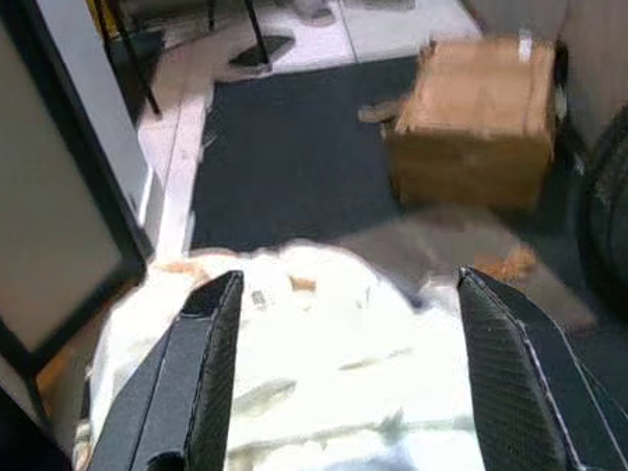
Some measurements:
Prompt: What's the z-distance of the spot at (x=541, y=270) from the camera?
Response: roughly 107.1 centimetres

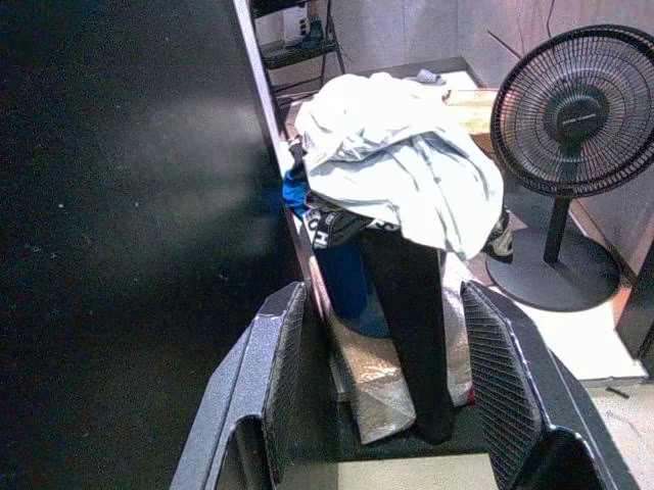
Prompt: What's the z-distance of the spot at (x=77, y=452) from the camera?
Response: roughly 16.9 centimetres

